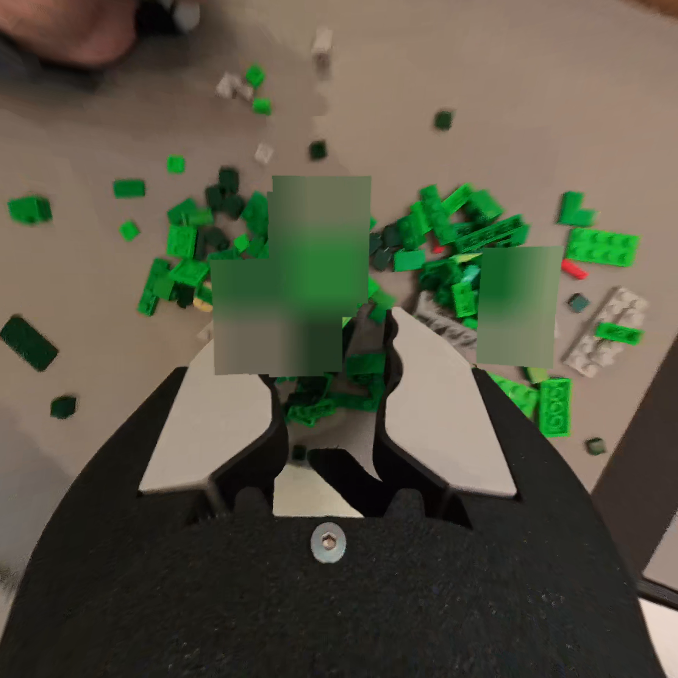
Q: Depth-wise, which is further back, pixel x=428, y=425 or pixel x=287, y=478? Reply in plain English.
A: Between pixel x=287, y=478 and pixel x=428, y=425, the one that lies farther from the camera is pixel x=287, y=478.
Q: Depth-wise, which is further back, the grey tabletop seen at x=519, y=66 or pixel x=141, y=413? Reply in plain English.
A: Between pixel x=141, y=413 and the grey tabletop seen at x=519, y=66, the one that lies farther from the camera is the grey tabletop seen at x=519, y=66.
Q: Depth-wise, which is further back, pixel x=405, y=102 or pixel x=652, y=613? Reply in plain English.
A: Between pixel x=652, y=613 and pixel x=405, y=102, the one that lies farther from the camera is pixel x=652, y=613.
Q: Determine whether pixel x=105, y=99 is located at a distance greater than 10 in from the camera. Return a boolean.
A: false
